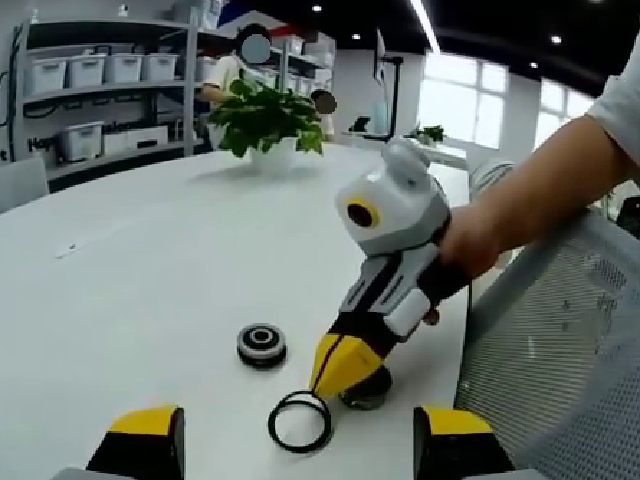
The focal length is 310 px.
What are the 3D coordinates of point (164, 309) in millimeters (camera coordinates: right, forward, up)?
(-168, 293, -72)

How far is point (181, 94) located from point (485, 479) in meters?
3.147

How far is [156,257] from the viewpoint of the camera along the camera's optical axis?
0.397 metres

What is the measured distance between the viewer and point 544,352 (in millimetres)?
199

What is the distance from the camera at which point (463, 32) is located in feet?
11.511

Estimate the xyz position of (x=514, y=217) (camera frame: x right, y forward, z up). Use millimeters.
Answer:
(182, 245, 25)

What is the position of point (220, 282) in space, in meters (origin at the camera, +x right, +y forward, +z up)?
(-0.121, 0.355, -0.050)

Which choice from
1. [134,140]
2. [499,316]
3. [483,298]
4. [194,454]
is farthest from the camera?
[134,140]

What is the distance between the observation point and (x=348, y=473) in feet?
0.507

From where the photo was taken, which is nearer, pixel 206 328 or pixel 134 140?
pixel 206 328

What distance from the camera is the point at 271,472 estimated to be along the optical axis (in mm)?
151

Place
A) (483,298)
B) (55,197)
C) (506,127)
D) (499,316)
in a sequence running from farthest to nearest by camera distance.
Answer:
(506,127)
(55,197)
(483,298)
(499,316)

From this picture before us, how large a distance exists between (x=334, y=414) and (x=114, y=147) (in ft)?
8.502

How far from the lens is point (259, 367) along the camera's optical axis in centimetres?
23.6

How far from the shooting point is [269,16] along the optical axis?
3377mm

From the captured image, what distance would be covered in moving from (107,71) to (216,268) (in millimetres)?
2178

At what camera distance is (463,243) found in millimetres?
228

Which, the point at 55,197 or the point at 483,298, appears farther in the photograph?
the point at 55,197

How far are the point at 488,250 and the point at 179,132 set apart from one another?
2956 millimetres

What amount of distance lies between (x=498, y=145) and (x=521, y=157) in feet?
1.512

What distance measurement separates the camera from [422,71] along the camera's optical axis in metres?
4.586

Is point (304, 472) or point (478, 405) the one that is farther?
point (478, 405)

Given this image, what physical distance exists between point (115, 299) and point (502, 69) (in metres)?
5.870
